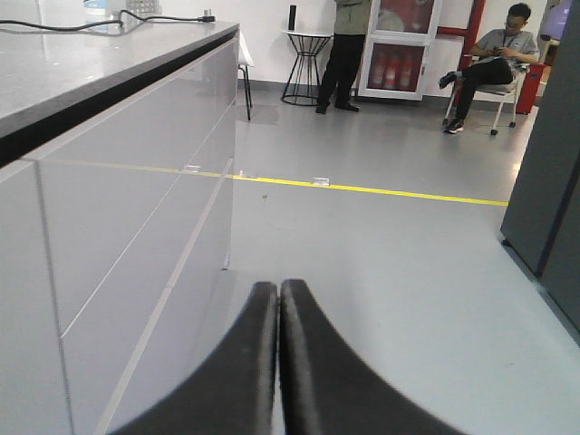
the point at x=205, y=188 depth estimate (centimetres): 108
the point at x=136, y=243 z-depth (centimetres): 62
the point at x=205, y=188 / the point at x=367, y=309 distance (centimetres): 83
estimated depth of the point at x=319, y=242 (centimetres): 200
